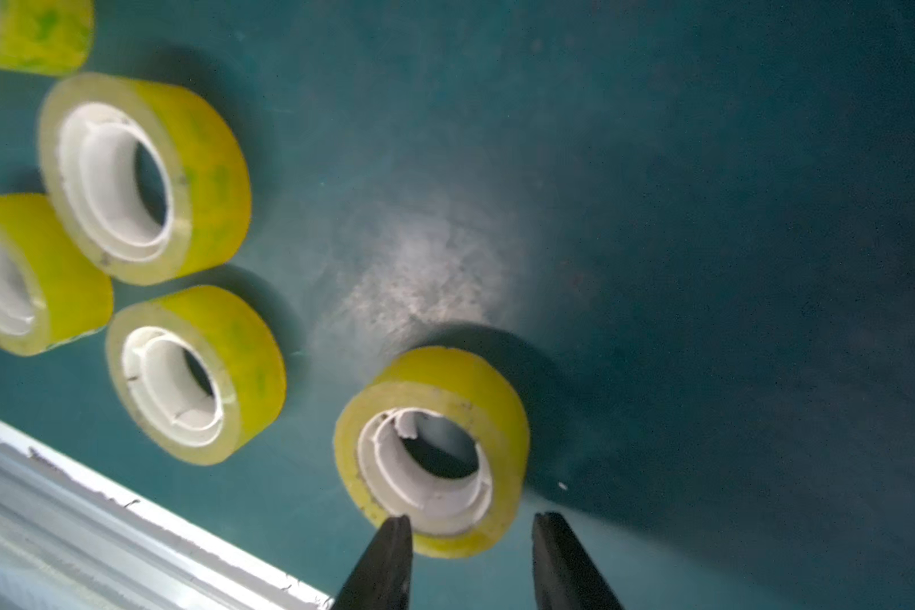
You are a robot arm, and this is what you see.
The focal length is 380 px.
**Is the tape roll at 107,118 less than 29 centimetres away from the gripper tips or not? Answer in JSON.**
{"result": true}

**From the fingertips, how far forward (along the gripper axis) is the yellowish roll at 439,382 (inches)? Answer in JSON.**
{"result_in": 0.4}

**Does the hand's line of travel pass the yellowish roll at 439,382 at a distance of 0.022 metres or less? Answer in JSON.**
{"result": false}

